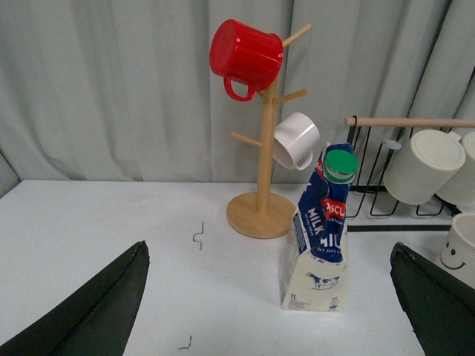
Which one, the cup at (246, 55) or the green cap at (340, 166), is closer to the gripper's fingertips?
=> the green cap
Answer farther or closer: relative to the camera, which way must the green cap at (340, 166) move to reach the small white mug at (433, 156)?
=> farther
With respect to the picture, does the small white mug at (433, 156) head down or up to reach the cup at (246, 55)?
=> up
Which direction, right or left, gets the small white mug at (433, 156) over to the cup at (246, 55)?
=> left
